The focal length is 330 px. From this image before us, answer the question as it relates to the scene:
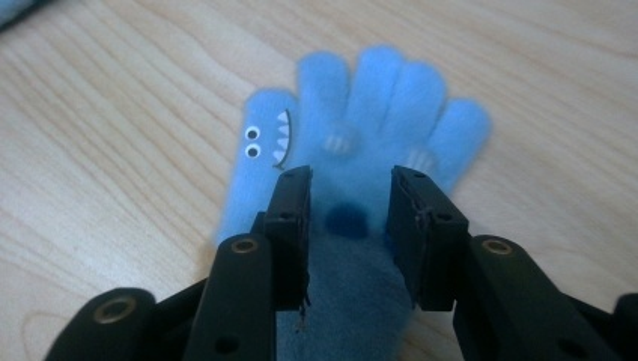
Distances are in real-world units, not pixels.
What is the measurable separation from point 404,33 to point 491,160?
65 mm

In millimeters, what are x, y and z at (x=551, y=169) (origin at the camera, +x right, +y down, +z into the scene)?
(88, -4, 122)

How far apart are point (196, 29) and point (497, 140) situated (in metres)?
0.132

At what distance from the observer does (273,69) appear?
135 mm

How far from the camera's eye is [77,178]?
12.1cm

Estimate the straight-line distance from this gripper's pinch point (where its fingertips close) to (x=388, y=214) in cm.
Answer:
2.3

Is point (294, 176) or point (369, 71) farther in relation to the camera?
point (369, 71)

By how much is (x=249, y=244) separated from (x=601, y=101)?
15.0 cm

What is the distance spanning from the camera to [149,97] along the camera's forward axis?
0.430ft

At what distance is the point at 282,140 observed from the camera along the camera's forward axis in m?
0.118

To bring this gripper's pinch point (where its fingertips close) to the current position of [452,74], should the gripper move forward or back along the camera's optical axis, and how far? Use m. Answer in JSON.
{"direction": "forward", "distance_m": 0.022}

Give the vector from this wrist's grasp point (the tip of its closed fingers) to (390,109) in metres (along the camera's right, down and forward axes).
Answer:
(0.017, -0.032, 0.007)

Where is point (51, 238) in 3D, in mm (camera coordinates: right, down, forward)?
(-94, 21, 114)

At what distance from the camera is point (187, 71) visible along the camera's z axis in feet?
0.441

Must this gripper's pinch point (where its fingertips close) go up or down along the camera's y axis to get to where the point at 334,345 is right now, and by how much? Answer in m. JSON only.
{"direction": "down", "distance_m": 0.042}

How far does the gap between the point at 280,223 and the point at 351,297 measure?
0.124 ft

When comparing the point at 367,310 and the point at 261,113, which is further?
the point at 261,113

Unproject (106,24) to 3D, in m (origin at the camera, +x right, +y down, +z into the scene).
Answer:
(-0.093, -0.068, 0.142)

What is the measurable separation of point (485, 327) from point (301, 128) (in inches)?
3.24

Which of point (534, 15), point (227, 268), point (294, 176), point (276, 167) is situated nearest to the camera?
point (227, 268)

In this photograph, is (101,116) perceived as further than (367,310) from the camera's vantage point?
Yes

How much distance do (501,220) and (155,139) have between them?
0.432 ft

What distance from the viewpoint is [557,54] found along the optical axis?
13.8cm

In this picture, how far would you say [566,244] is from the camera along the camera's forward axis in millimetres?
114

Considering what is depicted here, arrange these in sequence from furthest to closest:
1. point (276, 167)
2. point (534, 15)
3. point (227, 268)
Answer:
point (534, 15) > point (276, 167) > point (227, 268)

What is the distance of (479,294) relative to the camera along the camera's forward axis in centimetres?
6.1

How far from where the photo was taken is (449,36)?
5.53 inches
